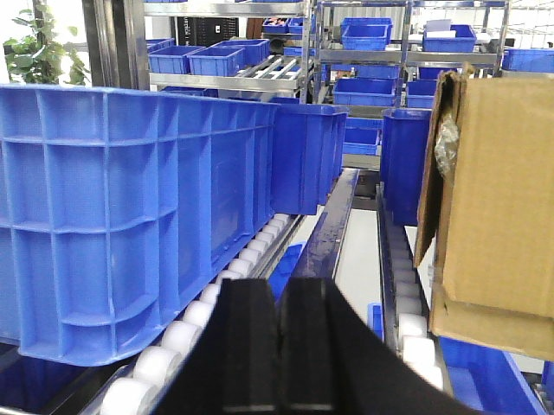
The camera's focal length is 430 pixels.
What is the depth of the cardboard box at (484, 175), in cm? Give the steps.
Real size ~ 19.3 cm
Opposite edges: (484, 79), (484, 344)
Size in the image = 344 - 79 = 265 px
Distance = focal length * real size / size in the image = 430 * 19.3 / 265 = 31.3 cm
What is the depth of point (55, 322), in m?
0.268
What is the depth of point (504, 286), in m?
0.299
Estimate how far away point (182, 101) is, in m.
0.301
